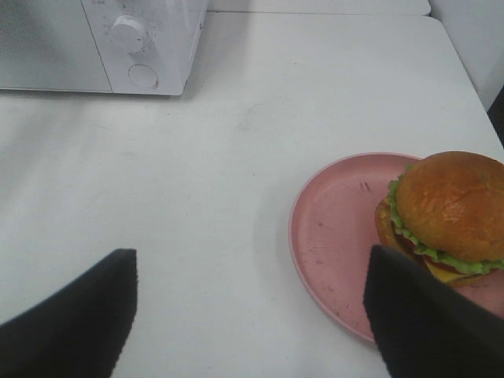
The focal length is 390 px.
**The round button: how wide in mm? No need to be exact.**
35

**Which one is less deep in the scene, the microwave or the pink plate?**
pink plate

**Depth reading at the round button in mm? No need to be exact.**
494

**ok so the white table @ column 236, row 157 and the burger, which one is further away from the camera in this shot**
white table

